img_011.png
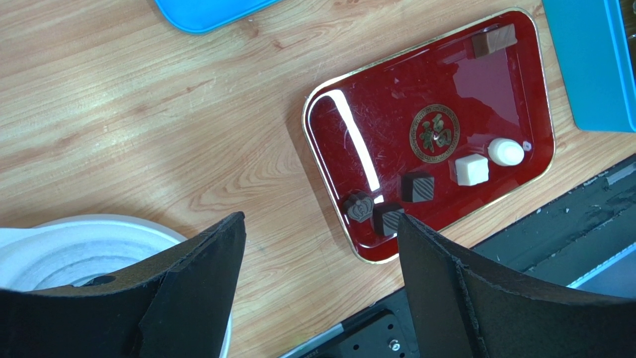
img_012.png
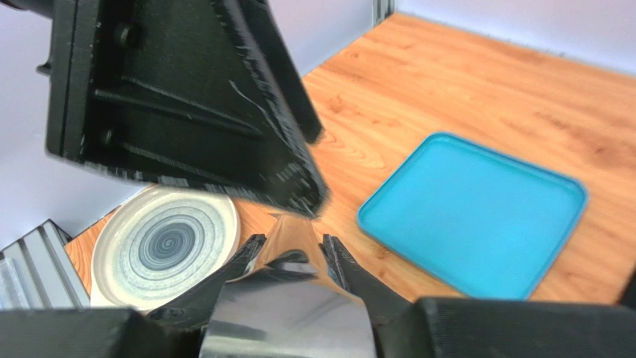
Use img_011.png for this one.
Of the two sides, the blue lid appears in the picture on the left.
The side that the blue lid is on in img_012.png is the right.
